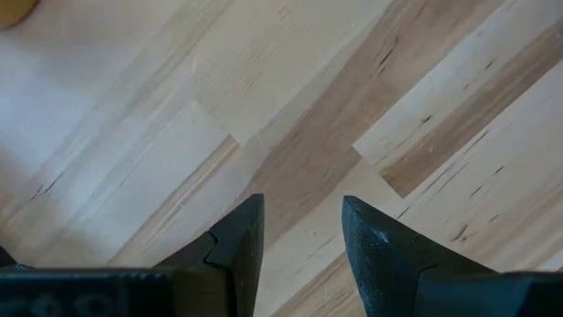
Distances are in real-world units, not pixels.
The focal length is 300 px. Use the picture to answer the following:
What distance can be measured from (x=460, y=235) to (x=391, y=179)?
0.170 feet

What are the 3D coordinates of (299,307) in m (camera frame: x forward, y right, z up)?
(0.185, 0.011, -0.094)

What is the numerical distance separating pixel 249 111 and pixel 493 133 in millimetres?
141

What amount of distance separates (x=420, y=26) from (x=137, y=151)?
0.614 ft

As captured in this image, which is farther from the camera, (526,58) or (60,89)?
(60,89)

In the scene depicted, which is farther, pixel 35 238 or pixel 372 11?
pixel 35 238

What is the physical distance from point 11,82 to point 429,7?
0.268 m

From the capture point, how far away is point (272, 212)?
0.601 ft

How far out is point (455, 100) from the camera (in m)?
0.168

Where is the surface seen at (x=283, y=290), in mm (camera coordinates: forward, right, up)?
(186, 1, -84)

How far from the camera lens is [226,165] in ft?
0.604

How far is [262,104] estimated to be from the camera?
17.9 cm

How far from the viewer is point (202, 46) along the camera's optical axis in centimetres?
18.1

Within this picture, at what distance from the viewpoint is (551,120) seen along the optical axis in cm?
16.3

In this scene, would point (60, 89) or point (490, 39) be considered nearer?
point (490, 39)

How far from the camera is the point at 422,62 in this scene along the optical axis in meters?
0.169

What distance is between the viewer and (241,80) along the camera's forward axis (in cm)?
18.0

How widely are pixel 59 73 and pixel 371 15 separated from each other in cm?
20.0

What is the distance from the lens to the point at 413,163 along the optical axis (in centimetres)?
17.3

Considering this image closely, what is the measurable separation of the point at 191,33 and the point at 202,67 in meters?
0.022

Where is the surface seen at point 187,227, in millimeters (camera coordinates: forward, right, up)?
(190, -61, -45)
